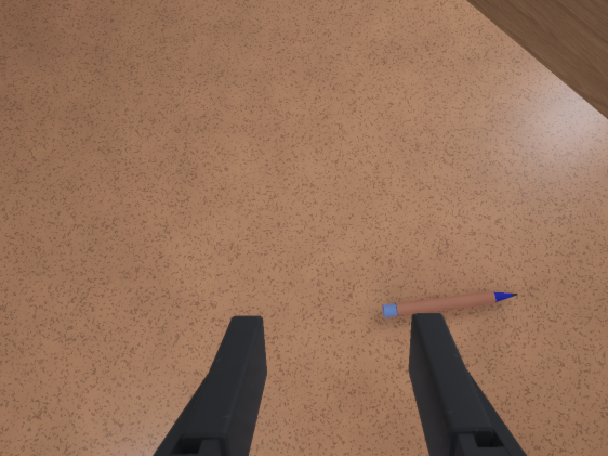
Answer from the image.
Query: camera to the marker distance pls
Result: Close to 39.6 centimeters.
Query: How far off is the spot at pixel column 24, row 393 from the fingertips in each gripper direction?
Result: 30.3 centimeters left, 21.9 centimeters down and 22.0 centimeters forward to get there.
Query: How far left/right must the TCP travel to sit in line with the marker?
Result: About 10.6 centimeters right.
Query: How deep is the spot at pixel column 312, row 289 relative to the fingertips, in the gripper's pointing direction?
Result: That'd be 27.2 centimeters.
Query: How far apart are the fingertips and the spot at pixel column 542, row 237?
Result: 38.3 centimeters away.
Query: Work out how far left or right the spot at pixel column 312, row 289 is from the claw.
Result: Close to 2.6 centimeters left.
